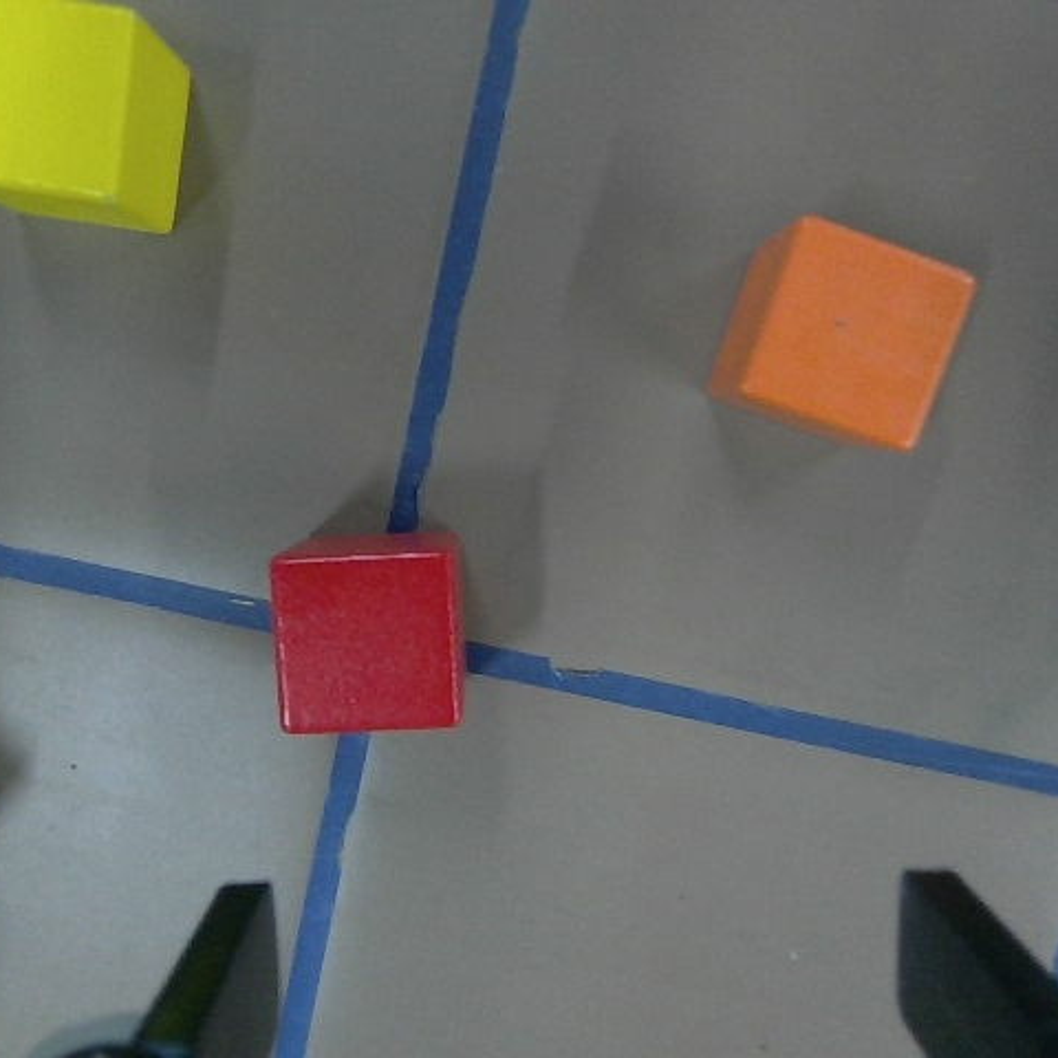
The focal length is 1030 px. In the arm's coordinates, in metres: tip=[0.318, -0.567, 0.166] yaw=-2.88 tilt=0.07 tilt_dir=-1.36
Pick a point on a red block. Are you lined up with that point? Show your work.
Red block: pixel (371, 640)
Spot straight below the gripper: (542, 689)
Error right in the picture ≈ -0.047 m
Error up in the picture ≈ 0.025 m
Picture right, in the arm's axes = (cos(yaw), sin(yaw)) = (cos(-2.88), sin(-2.88)) = (-0.966, -0.259)
Picture up, in the arm's axes = (-sin(yaw), cos(yaw)) = (0.259, -0.966)
Move = error right * picture right + error up * picture up = -0.047 * (-0.966, -0.259) + 0.025 * (0.259, -0.966) = (0.052, -0.012) m
Goal = tip + move = (0.318, -0.567) + (0.052, -0.012) = (0.370, -0.579) m
Distance to move = sqrt(0.052^2 + (-0.012)^2) = 0.053 m
Lined up (within 0.02 m)? 0.053 >= 0.02, so no
